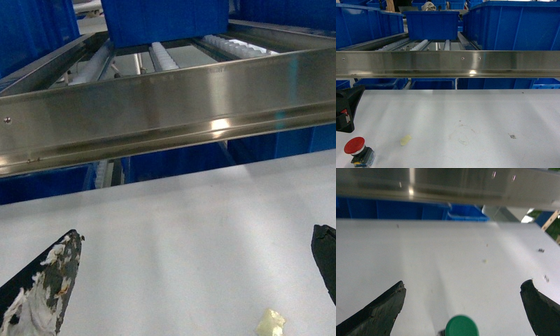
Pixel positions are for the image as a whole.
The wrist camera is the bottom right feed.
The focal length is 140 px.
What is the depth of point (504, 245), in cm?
42.6
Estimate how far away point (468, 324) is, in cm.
16.8
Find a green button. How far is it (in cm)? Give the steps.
Position in the image: (462, 327)
Opposite edges: (446, 325), (476, 325)
Apparent size = 476 - 446 = 30 px
Real size ≈ 3.6 cm
Depth = focal length × real size / apparent size = 140 × 3.6 / 30 = 16.8 cm
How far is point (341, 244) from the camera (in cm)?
30.2
